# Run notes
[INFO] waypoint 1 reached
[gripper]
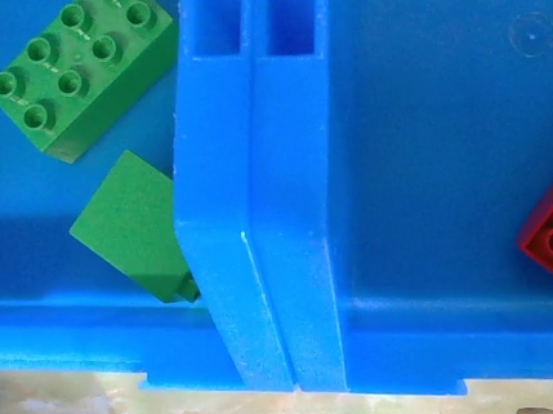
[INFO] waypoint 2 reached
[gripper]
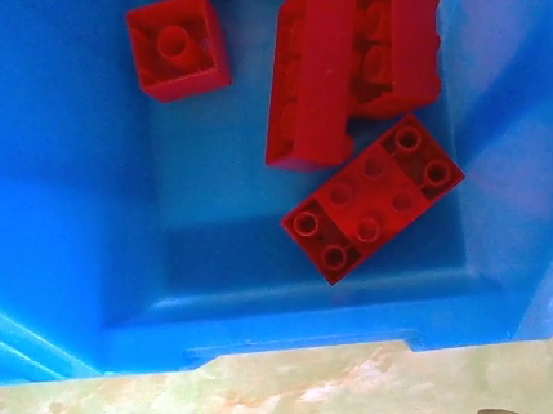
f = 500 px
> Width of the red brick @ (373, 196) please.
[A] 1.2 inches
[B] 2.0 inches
A
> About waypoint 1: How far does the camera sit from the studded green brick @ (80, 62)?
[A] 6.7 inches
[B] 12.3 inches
A
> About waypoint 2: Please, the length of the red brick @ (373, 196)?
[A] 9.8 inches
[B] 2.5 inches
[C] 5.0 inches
B
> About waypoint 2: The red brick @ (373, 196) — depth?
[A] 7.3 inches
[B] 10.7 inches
A
